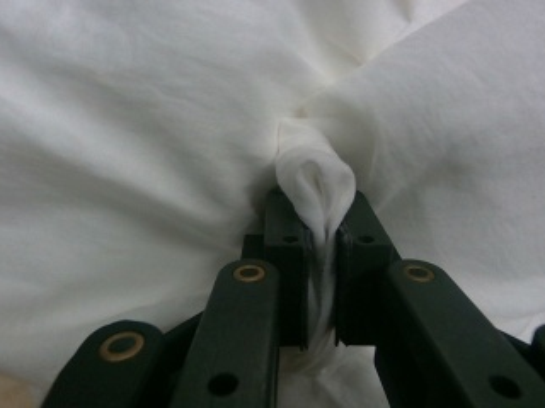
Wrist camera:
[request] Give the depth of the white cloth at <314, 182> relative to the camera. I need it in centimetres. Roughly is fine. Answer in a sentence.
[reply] It's about 9 centimeters away.
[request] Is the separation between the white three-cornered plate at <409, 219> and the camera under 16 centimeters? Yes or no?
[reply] I can't tell, because I don't see any white three-cornered plate.
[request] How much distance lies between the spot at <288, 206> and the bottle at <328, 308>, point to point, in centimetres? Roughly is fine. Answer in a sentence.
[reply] I don't see the bottle anywhere in the frame.
